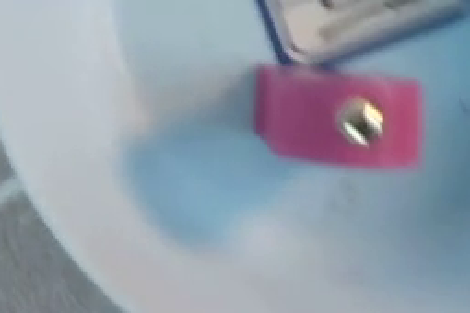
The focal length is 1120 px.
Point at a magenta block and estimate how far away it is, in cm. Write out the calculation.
Location: (301, 104)
Edges: (332, 162), (343, 74)
Size in pixels = sqrt((343 - 332)^2 + (162 - 74)^2) = 89 px
Real size: about 1.2 cm
Depth = focal length * real size / size in pixels = 1120 * 1.2 / 89 = 15.1 cm
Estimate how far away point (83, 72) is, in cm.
17.9
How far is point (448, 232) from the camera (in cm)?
19.2
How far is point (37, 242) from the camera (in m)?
0.19
